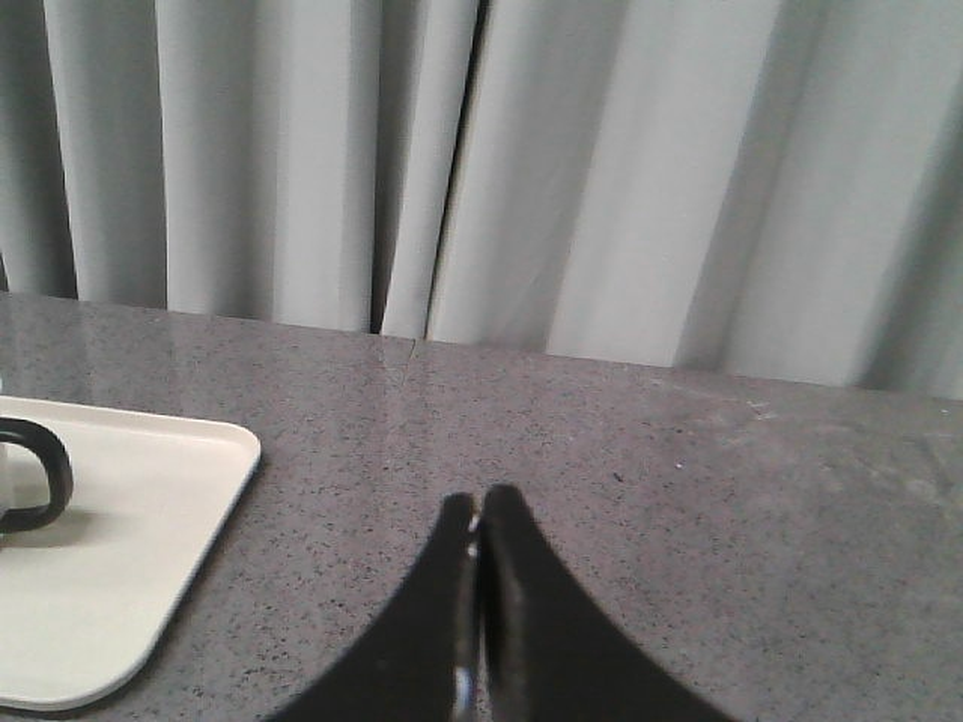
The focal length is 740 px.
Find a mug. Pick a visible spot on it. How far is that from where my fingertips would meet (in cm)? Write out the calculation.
Where the fingertips would meet: pixel (495, 546), depth ≈ 11.7 cm
Mug: pixel (51, 510), depth ≈ 39.8 cm
Forward = object depth - fingertip depth = 39.8 - 11.7 = 28.1 cm
Right of the fingertips ≈ -22.9 cm
Down from the fingertips ≈ 5.7 cm
Straight-line distance = √(forward² + right² + down²) = √(28.1² + (-22.9)² + 5.7²) = 36.7 cm
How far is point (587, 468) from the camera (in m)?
0.53
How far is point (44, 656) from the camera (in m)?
0.34
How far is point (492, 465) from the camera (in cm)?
51.7
